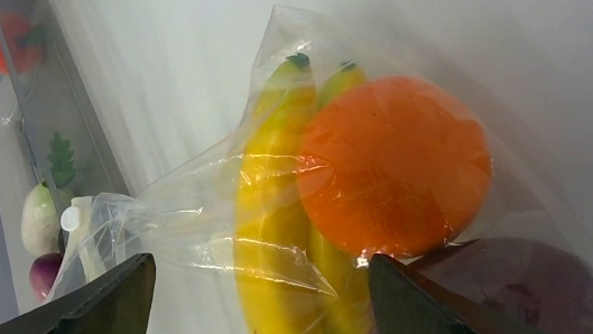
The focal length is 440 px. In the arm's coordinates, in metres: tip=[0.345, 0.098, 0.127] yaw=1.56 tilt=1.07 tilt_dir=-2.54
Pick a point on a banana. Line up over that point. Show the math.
Banana: at (344, 280)
Spot straight below the gripper: (321, 251)
Error right in the picture ≈ 0.009 m
Error up in the picture ≈ -0.011 m
Picture right, in the arm's axes = (cos(yaw), sin(yaw)) = (cos(1.56), sin(1.56)) = (0.011, 1.000)
Picture up, in the arm's axes = (-sin(yaw), cos(yaw)) = (-1.000, 0.011)
Move = error right × picture right + error up × picture up = 0.009 × (0.011, 1.000) + (-0.011) × (-1.000, 0.011) = (0.011, 0.009) m
New position = tip + move = (0.345, 0.098) + (0.011, 0.009) = (0.356, 0.107) m
Length of the move = √(0.011² + 0.009²) = 0.014 m
Lined up already (within 0.02 m)? 0.014 < 0.02, so yes
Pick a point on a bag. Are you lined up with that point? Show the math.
Bag: at (352, 159)
Spot straight below the gripper: (321, 251)
Error right in the picture ≈ 0.019 m
Error up in the picture ≈ 0.035 m
Picture right, in the arm's axes = (cos(yaw), sin(yaw)) = (cos(1.56), sin(1.56)) = (0.011, 1.000)
Picture up, in the arm's axes = (-sin(yaw), cos(yaw)) = (-1.000, 0.011)
Move = error right × picture right + error up × picture up = 0.019 × (0.011, 1.000) + 0.035 × (-1.000, 0.011) = (-0.035, 0.019) m
New position = tip + move = (0.345, 0.098) + (-0.035, 0.019) = (0.310, 0.117) m
Length of the move = √((-0.035)² + 0.019²) = 0.040 m
Lined up (within 0.02 m)? 0.040 ≥ 0.02, so no
